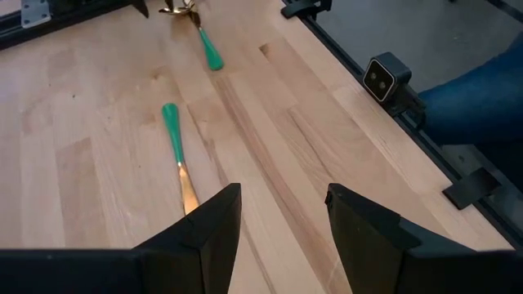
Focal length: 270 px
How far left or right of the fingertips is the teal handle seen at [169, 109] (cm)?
left: 14.4 cm
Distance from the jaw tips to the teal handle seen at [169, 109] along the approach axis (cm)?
27.3 cm
